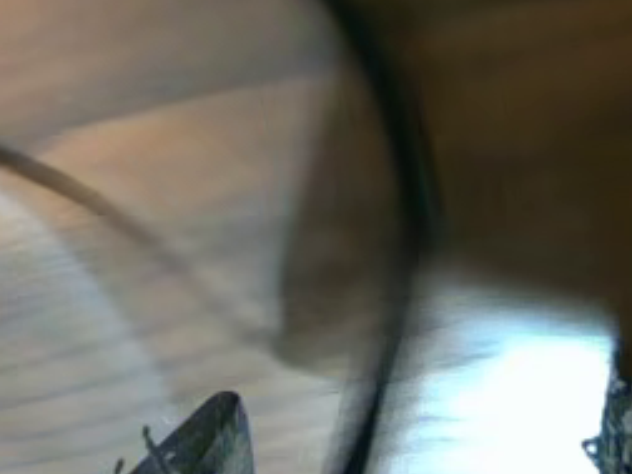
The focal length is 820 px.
Operator: Give the depth of the spot at pixel [46, 307] relative to the camera.
Robot: 122 mm
Operator: Say the depth of the spot at pixel [495, 432].
Robot: 101 mm
Operator: what depth is the spot at pixel [613, 166] at
Robot: 82 mm
Operator: For this image, determine the depth of the spot at pixel [392, 121].
Robot: 89 mm
Operator: Let me know the depth of the spot at pixel [530, 292].
Robot: 91 mm
Operator: How far off is the spot at pixel [613, 166] from the spot at pixel [36, 181]?
Robot: 75 mm
Operator: Find the depth of the spot at pixel [26, 462].
Robot: 138 mm
Operator: Would you say the spot at pixel [36, 181] sits under 70 mm away from the camera? Return a boolean.
Robot: False
